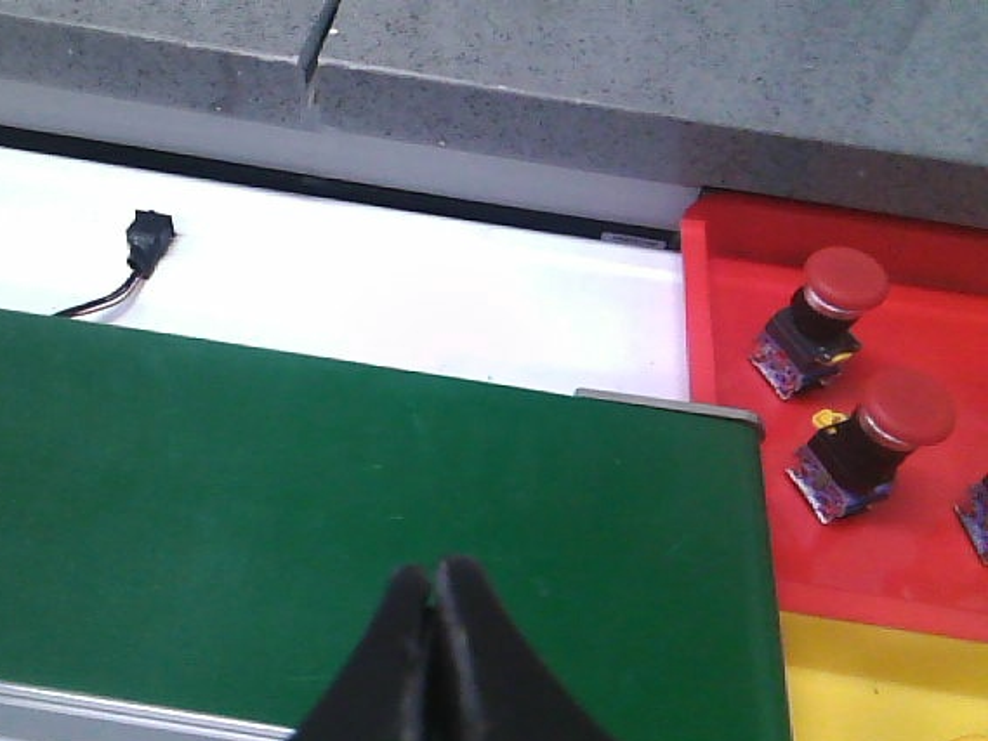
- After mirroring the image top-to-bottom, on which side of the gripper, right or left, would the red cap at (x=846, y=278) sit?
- right
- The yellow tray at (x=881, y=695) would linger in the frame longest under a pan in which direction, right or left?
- right
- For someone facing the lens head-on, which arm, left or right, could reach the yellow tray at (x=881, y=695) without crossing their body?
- left
